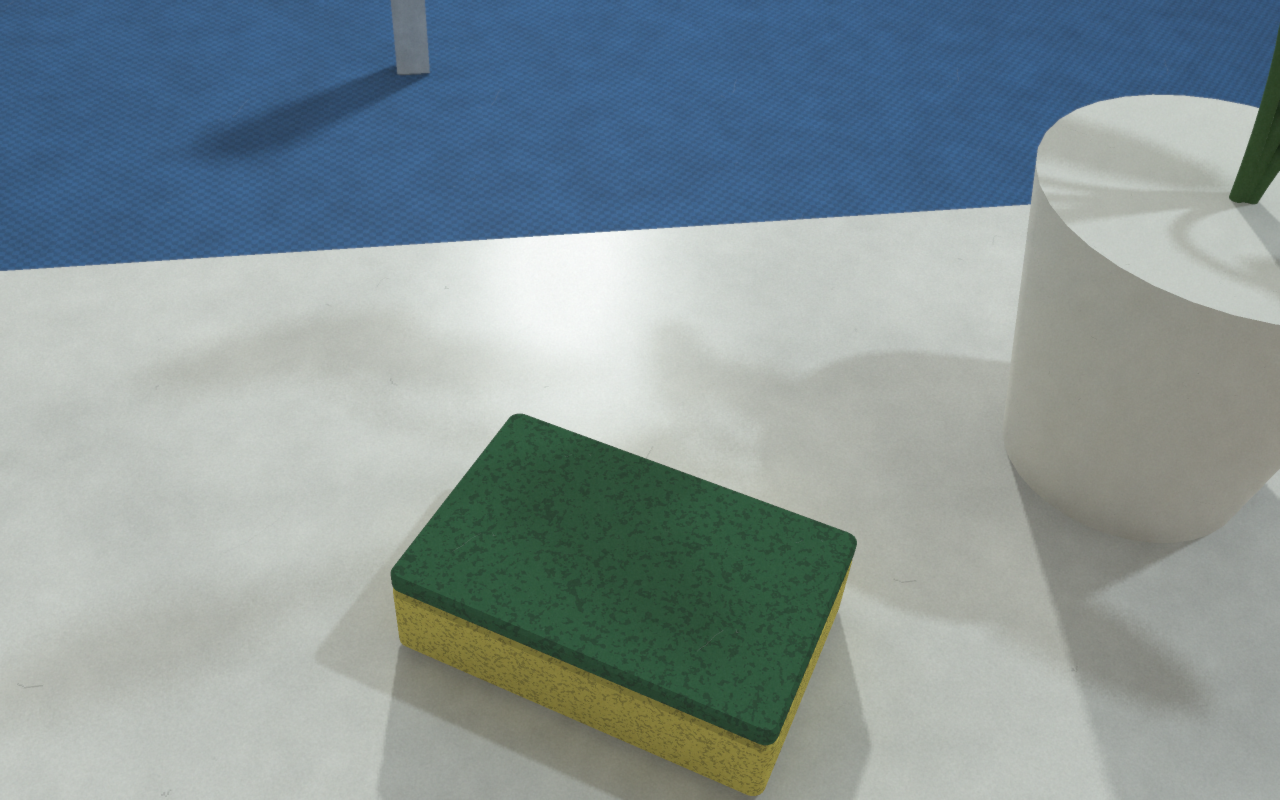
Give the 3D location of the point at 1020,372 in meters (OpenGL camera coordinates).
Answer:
(0.117, 0.008, -0.371)

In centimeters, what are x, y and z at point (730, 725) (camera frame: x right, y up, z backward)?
(2.1, -7.7, -28.5)

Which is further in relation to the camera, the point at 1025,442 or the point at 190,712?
the point at 1025,442

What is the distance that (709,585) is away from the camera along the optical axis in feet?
1.02

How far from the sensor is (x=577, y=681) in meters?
0.30

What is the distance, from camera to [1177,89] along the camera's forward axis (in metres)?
1.94

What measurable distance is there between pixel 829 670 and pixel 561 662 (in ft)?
0.26

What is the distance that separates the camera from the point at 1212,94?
1935 millimetres

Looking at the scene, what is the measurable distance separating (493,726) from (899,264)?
249 mm

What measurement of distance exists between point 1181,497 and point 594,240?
229mm

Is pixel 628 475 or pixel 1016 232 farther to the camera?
pixel 1016 232

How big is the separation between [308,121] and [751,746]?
1.60m

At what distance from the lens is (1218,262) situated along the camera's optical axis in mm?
309

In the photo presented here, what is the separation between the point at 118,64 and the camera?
181.2 cm

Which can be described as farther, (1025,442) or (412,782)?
(1025,442)

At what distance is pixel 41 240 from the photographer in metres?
1.50

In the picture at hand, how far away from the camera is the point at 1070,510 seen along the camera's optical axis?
0.38m

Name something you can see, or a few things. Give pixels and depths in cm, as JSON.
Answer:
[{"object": "sponge", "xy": [627, 597], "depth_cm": 30.8}]
